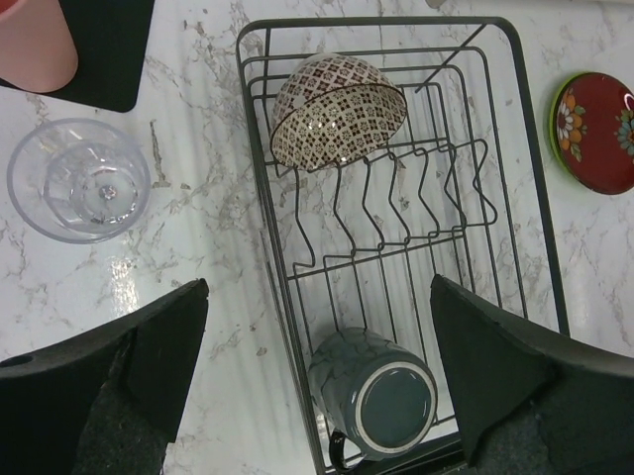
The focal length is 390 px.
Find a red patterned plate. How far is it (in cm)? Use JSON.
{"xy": [592, 106], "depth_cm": 50.0}
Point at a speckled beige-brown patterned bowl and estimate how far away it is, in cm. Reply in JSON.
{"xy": [338, 109], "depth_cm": 27.6}
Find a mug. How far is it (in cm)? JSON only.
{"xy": [372, 388], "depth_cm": 29.2}
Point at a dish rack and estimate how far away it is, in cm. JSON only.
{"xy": [448, 200], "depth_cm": 44.6}
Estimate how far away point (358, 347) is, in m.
0.326
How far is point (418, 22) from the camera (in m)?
0.312
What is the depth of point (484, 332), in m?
0.099
